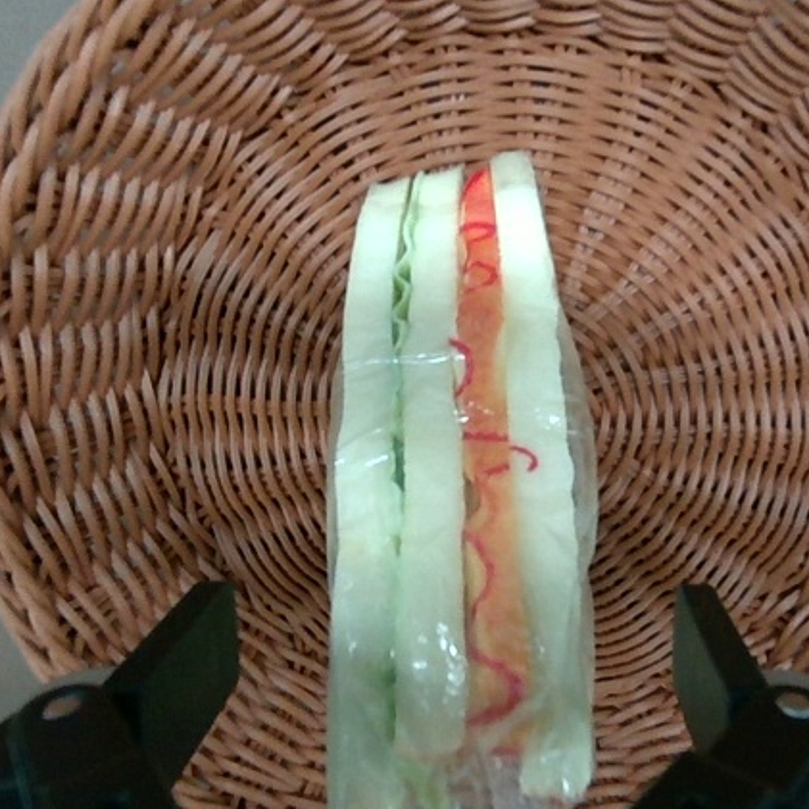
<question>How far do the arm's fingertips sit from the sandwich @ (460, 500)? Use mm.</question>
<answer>32</answer>
